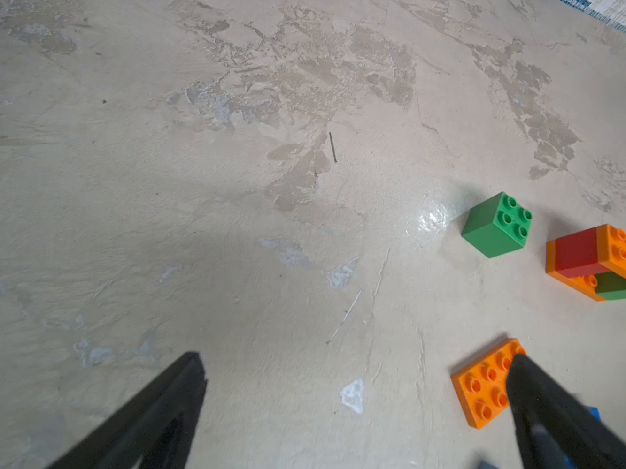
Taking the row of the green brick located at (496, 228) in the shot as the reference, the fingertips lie below it.
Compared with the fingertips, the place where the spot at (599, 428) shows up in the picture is lower.
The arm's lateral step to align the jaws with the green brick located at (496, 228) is 10.6 centimetres to the right.
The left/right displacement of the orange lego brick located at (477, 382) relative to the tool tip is 8.1 centimetres to the right.
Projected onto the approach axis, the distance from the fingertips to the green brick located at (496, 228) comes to 14.2 centimetres.
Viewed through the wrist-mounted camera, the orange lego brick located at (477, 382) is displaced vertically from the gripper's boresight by 11.7 centimetres down.
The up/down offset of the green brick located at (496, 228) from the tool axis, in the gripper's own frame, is 4.5 centimetres down.
